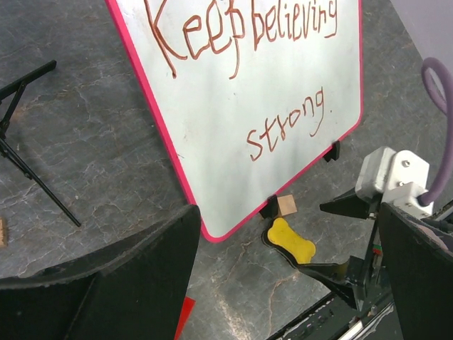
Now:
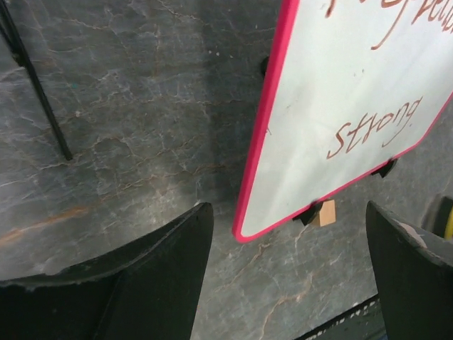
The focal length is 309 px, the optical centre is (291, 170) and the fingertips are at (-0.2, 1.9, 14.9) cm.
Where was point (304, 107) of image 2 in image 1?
[199, 132]
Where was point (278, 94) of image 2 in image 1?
[170, 132]
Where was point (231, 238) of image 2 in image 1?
[215, 246]
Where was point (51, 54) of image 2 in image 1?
[50, 168]
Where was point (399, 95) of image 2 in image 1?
[292, 94]
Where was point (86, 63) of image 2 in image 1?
[72, 165]
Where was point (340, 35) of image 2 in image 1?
[194, 82]
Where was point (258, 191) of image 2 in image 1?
[203, 201]
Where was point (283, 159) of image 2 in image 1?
[208, 171]
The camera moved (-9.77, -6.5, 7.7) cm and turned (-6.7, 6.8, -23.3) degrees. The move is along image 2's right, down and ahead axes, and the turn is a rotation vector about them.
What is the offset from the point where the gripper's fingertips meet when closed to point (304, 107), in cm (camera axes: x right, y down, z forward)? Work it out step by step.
Match in image 1: (199, 132)
Lens distortion: small
Corrected for the turn = (199, 132) rotated by (6.7, -6.8, 23.3) degrees = (187, 50)
Shift in x = 187 - 304 = -117 px
Pixels from centre = 187 - 291 = -104 px
Depth = (focal length × move right - pixels from centre × move ahead) / shift = (309 × (-9.77) - (-104) × 7.7) / (-117) = (-3018.93 - (-800.8)) / (-117) = -2218.13 / (-117) = 19.0 cm
Right of the camera = (x - centre x) × depth / focal length = (304 - 291) × 19.0 / 309 = 0.8 cm
Down from the camera = (y - centre y) × depth / focal length = (107 - 170) × 19.0 / 309 = -3.9 cm
From the fingertips = (right, down, depth) - fingertips = (0.8, -3.9, 19.0) - (-0.2, 1.9, 14.9) = (1.0, -5.8, 4.1) cm
Is that point where the fingertips would close? no
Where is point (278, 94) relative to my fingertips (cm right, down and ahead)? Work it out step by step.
Match in image 1: (170, 132)
Lens distortion: small
Corrected for the turn = (170, 132) rotated by (6.7, -6.8, 23.3) degrees = (157, 36)
Shift in x = 157 - 278 = -121 px
Pixels from centre = 157 - 291 = -134 px
Depth = (focal length × move right - pixels from centre × move ahead) / shift = (309 × (-9.77) - (-134) × 7.7) / (-121) = (-3018.93 - (-1031.8)) / (-121) = -1987.13 / (-121) = 16.4 cm
Right of the camera = (x - centre x) × depth / focal length = (278 - 291) × 16.4 / 309 = -0.7 cm
Down from the camera = (y - centre y) × depth / focal length = (94 - 170) × 16.4 / 309 = -4.0 cm
From the fingertips = (right, down, depth) - fingertips = (-0.7, -4.0, 16.4) - (-0.2, 1.9, 14.9) = (-0.5, -5.9, 1.5) cm
Is that point where the fingertips would close? no
